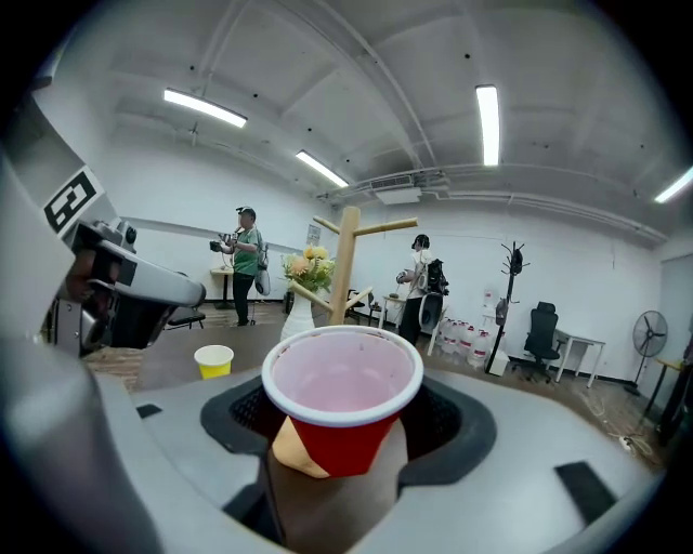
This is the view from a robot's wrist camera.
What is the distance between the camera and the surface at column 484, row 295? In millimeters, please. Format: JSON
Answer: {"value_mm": 2306}
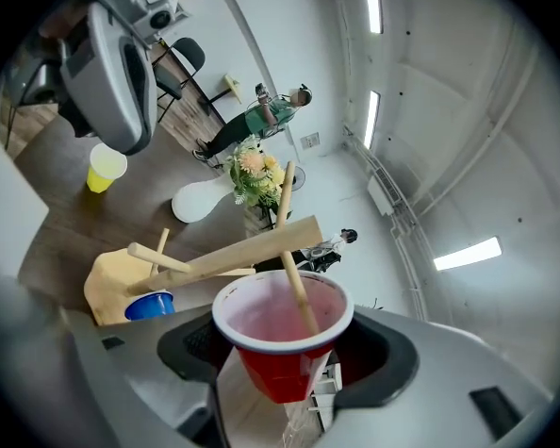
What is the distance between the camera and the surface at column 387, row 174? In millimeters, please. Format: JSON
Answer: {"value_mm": 2368}
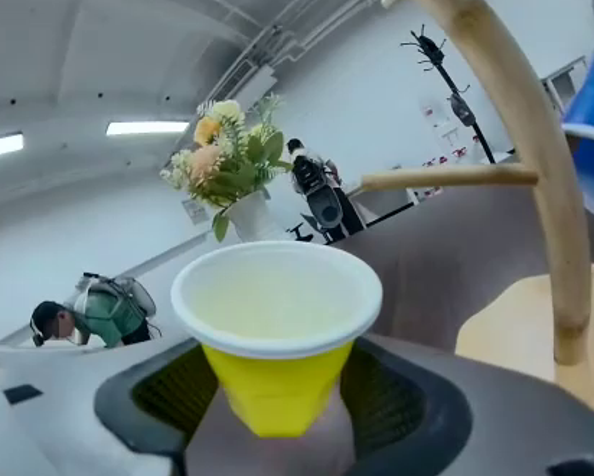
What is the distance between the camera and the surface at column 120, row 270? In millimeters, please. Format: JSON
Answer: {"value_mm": 2585}
